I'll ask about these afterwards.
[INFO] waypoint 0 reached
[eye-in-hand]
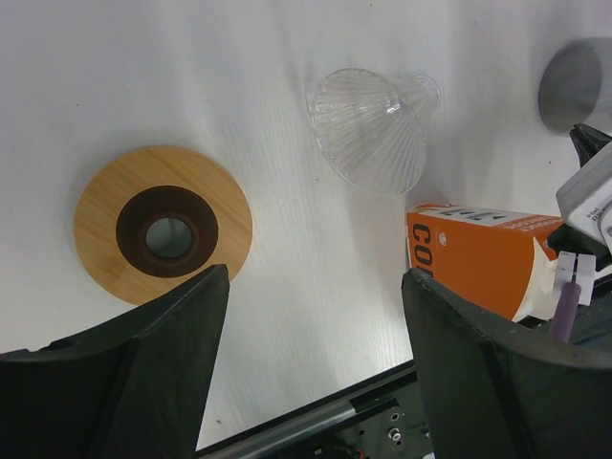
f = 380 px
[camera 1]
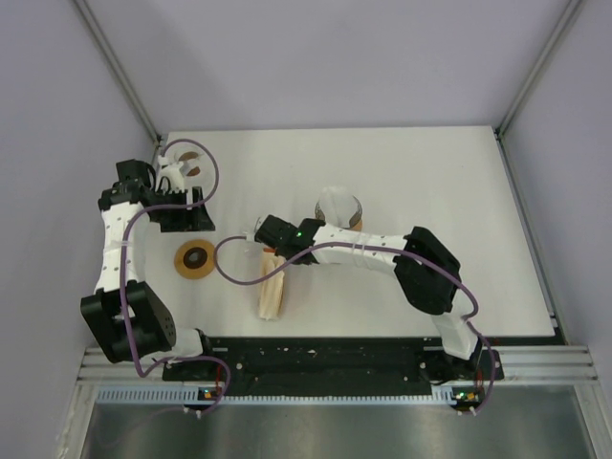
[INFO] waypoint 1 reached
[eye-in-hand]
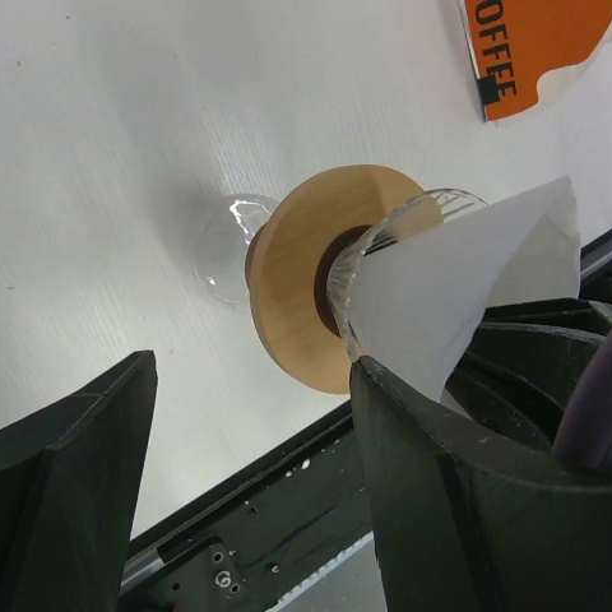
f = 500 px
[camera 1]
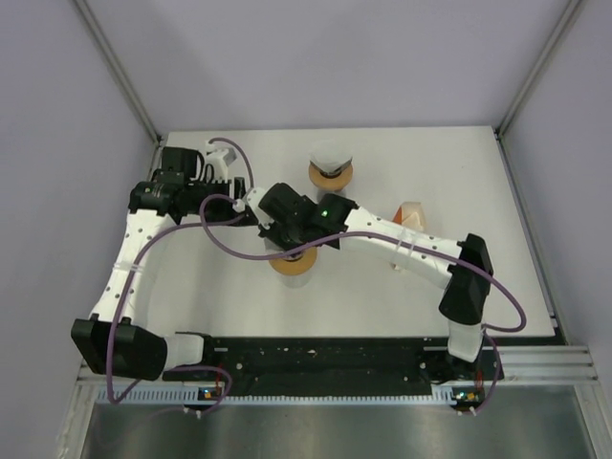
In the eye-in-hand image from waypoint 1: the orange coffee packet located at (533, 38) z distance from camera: 0.386 meters
